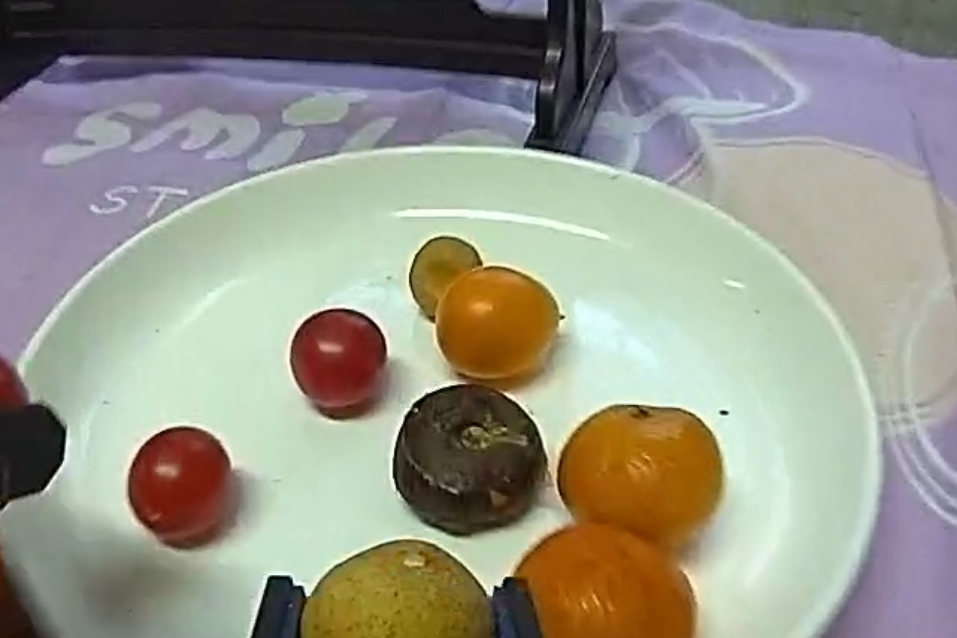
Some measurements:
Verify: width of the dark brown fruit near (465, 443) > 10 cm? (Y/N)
N

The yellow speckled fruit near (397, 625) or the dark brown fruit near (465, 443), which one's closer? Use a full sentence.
Between the dark brown fruit near (465, 443) and the yellow speckled fruit near (397, 625), the one closer to the camera is the yellow speckled fruit.

